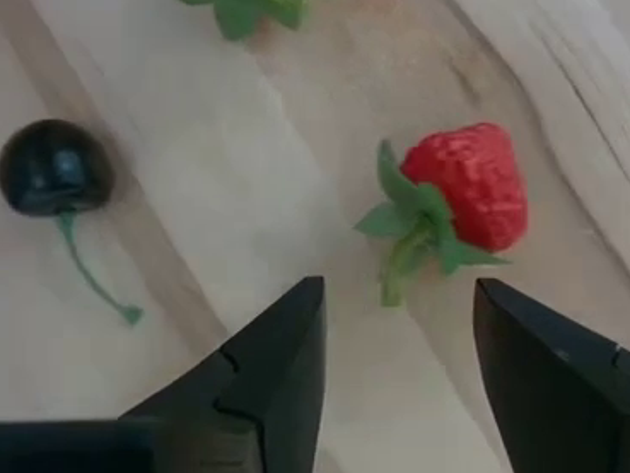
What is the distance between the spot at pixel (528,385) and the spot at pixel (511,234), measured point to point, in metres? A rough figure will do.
Estimated: 0.05 m.

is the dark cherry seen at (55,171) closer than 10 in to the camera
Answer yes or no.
yes

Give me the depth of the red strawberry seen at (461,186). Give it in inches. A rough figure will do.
Approximately 5 in.

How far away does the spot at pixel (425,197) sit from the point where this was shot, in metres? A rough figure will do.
Somewhere near 0.12 m.

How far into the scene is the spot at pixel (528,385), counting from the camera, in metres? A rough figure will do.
0.08 m.

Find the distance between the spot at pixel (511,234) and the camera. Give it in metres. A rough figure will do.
About 0.12 m from the camera.

